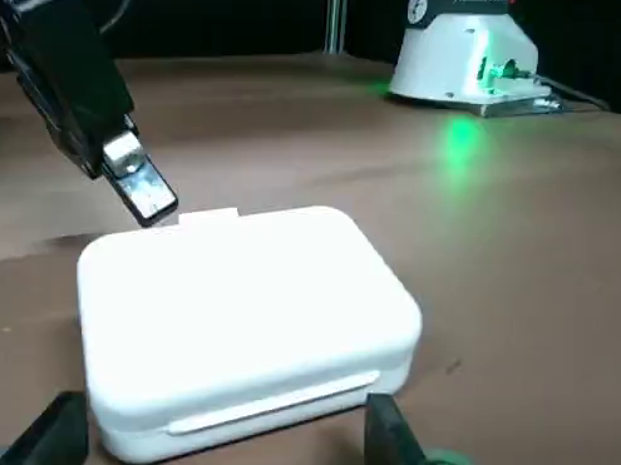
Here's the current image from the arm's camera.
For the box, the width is 104 millimeters.
